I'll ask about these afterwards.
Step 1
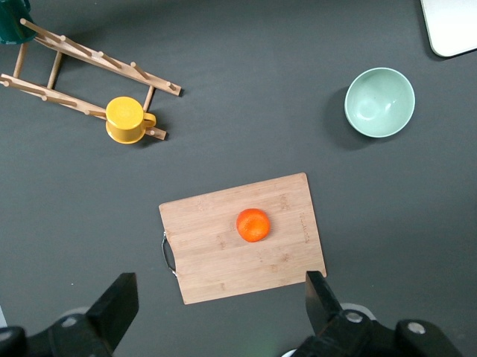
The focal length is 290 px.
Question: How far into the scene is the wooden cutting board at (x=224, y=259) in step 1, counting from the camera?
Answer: 64.7 centimetres.

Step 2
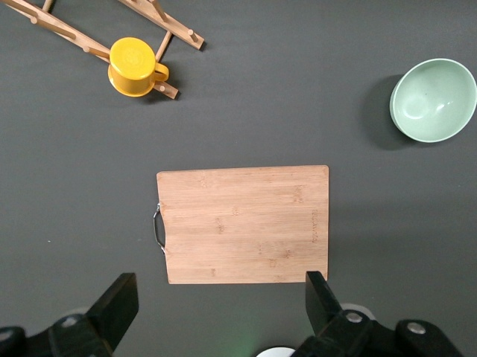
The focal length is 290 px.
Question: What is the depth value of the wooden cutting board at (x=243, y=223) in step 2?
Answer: 57.3 centimetres.

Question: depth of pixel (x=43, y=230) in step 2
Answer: 60.8 centimetres.

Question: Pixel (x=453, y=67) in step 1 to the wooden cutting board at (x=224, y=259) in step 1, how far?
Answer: 63.8 centimetres.

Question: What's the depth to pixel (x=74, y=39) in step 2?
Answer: 47.0 centimetres.

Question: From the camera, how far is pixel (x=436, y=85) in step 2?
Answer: 50.5 centimetres.

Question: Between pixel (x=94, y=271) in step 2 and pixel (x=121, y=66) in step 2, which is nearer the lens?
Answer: Pixel (x=121, y=66) in step 2.

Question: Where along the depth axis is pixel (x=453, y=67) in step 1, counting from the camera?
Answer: 59.8 centimetres.

